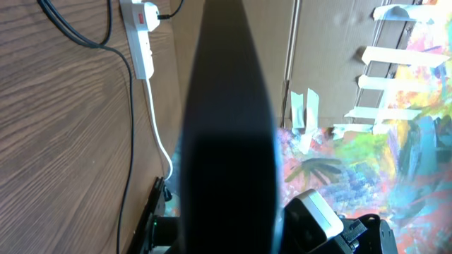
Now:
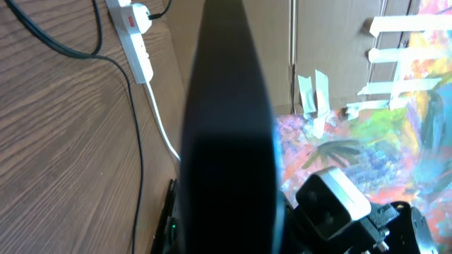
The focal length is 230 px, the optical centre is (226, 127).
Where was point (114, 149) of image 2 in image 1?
[108, 140]
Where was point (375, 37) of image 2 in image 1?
[366, 64]
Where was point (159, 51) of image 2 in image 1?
[161, 50]
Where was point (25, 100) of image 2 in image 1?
[33, 80]
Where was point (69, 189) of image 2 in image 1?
[62, 172]
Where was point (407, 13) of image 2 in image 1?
[396, 47]
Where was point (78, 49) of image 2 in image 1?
[89, 38]
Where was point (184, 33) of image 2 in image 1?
[187, 36]
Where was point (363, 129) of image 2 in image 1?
[346, 150]
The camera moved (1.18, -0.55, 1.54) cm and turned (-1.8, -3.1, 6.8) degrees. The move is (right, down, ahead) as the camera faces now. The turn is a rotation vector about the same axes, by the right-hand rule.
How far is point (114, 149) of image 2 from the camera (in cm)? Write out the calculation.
In image 1: (108, 140)
Lens distortion: small
With the camera's turn undone = (108, 140) rotated by (1.8, 3.1, -6.8) degrees = (125, 145)
Shift in x = 125 - 114 = 11 px
Pixels from centre = 125 - 226 = -101 px
Depth = (focal length · move right - pixels from centre · move ahead) / shift = (230 · 1.18 - (-101) · 1.54) / 11 = (271.4 - (-155.54)) / 11 = 426.94 / 11 = 38.8 cm
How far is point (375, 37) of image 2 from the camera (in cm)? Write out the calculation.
In image 1: (366, 64)
Lens distortion: small
With the camera's turn undone = (366, 64) rotated by (1.8, 3.1, -6.8) degrees = (376, 36)
Shift in x = 376 - 375 = 1 px, too small to triangulate
Estimated depth ≈ 85.7 cm
